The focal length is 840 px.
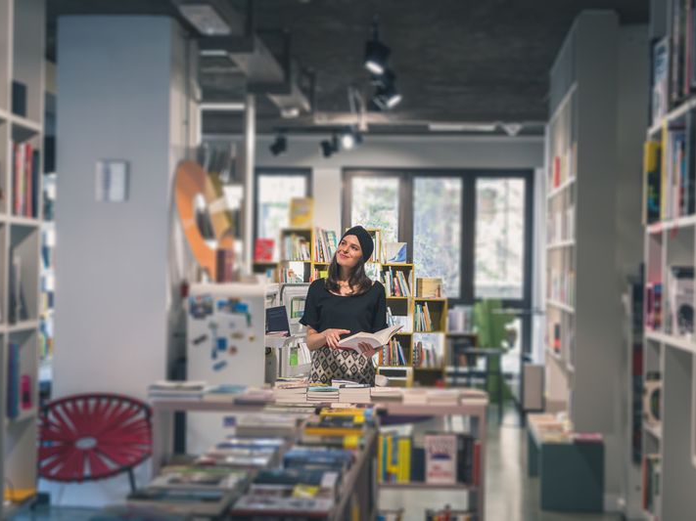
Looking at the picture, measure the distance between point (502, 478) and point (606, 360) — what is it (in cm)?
154

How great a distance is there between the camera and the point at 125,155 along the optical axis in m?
5.71

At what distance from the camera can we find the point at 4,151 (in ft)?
10.1

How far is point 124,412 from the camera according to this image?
18.0ft

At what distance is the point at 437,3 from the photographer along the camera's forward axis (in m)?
5.74

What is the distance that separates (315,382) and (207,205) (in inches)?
232

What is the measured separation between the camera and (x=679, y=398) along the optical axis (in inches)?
126

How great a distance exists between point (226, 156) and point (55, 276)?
3.19m

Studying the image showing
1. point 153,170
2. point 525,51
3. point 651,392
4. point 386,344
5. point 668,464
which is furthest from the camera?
point 525,51

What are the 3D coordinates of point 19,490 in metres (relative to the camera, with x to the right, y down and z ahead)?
(-1.40, 0.98, 3.55)

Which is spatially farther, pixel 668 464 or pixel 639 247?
pixel 639 247

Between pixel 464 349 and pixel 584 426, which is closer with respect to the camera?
pixel 584 426

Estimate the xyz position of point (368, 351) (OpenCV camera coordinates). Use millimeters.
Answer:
(15, 68, 622)

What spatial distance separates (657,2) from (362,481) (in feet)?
8.11

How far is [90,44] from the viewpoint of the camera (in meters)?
5.71

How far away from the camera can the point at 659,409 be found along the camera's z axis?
3.78 metres

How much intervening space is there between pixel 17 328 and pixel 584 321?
3654 mm

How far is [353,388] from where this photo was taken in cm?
61

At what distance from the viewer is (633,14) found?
5687 millimetres

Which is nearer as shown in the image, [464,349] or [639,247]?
[639,247]

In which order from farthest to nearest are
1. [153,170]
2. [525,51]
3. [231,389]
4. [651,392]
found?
[525,51], [153,170], [231,389], [651,392]

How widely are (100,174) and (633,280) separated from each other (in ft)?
11.9

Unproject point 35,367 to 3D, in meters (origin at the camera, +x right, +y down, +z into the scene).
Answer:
(-1.32, 0.45, 3.52)
